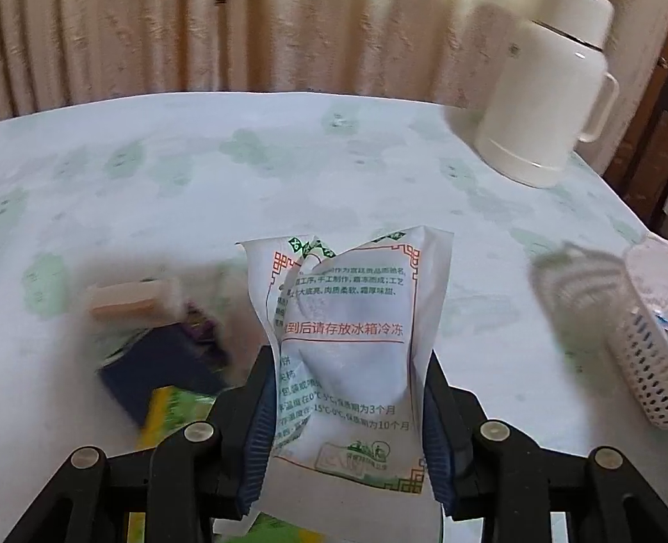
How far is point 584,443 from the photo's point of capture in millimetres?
209

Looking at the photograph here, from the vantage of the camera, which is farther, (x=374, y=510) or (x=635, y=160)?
(x=635, y=160)

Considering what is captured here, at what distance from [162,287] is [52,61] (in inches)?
30.26

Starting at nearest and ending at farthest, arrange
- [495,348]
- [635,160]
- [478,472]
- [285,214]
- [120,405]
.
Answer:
[478,472]
[120,405]
[495,348]
[285,214]
[635,160]

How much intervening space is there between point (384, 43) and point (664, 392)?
0.88m

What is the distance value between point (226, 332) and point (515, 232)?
27.8 centimetres

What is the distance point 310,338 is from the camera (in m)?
0.11

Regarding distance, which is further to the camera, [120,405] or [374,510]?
[120,405]

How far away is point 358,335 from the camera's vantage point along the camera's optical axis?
0.10 m

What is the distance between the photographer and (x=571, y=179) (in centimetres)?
45.4

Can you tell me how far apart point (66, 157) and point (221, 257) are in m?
0.24

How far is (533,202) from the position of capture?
0.40 metres

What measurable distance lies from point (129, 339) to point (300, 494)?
0.16 meters

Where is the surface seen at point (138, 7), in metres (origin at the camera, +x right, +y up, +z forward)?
(-0.427, 0.556, 0.625)

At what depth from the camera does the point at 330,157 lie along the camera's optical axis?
1.279ft

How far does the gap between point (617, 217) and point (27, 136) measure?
73.8 cm

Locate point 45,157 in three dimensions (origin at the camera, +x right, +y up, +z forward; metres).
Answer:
(-0.321, 0.122, 0.338)

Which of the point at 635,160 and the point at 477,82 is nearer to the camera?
the point at 635,160

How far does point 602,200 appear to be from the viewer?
17.12 inches

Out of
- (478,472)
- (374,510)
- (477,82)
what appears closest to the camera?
(478,472)

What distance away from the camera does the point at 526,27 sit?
13.02 inches

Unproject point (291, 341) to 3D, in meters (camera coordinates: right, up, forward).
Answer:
(-0.012, -0.019, 0.108)

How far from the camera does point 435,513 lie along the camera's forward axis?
8.6 centimetres
